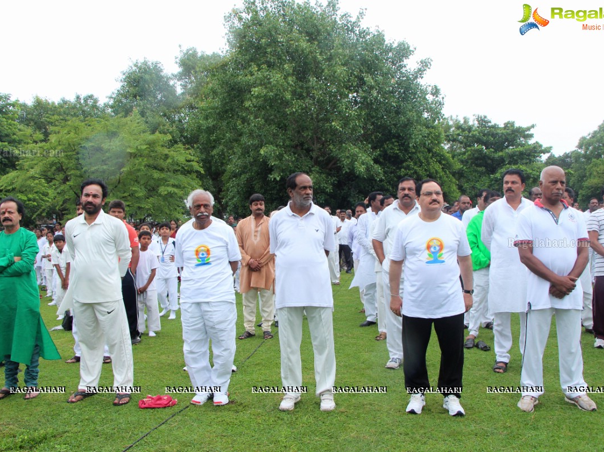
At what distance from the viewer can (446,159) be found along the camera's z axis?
31.8 metres

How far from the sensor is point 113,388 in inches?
217

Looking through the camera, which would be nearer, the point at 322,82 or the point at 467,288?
the point at 467,288

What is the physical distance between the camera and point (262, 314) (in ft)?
28.0

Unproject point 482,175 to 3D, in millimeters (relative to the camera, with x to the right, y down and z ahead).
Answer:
(14218, -3944, 40330)

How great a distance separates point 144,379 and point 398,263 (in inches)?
136

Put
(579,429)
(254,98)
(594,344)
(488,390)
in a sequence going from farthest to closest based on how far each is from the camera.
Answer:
1. (254,98)
2. (594,344)
3. (488,390)
4. (579,429)

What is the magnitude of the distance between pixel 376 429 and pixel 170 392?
7.89ft

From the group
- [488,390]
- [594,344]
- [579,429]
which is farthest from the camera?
[594,344]

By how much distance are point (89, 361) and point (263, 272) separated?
3.33 m

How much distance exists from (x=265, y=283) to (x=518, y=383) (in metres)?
4.19

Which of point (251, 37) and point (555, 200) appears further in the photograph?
point (251, 37)

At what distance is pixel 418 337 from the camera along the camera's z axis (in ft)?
14.8

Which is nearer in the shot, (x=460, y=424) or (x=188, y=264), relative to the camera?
(x=460, y=424)

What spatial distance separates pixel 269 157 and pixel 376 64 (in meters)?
7.49

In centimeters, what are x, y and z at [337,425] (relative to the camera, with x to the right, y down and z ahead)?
(30, 171, 442)

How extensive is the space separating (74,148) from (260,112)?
8.54 metres

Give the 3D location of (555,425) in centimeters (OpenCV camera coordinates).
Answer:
(209, 165, 421)

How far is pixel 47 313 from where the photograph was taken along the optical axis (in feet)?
40.7

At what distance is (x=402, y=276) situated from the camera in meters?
5.69

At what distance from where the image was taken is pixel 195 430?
4.42 m

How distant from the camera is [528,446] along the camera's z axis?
3.83m

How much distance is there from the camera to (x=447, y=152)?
1442 inches
